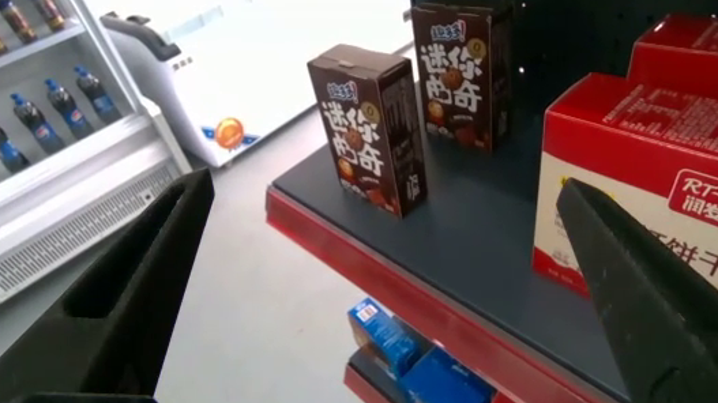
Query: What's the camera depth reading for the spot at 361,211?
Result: I'd say 46 centimetres.
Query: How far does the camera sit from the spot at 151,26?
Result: 198 centimetres or so.
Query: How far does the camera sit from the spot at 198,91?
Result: That's 201 centimetres.
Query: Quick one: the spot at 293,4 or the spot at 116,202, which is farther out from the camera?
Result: The spot at 293,4 is the farther one.
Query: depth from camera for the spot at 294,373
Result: It's roughly 138 centimetres from the lens.
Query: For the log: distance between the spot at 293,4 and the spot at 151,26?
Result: roughly 69 centimetres
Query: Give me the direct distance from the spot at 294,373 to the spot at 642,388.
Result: Approximately 141 centimetres.
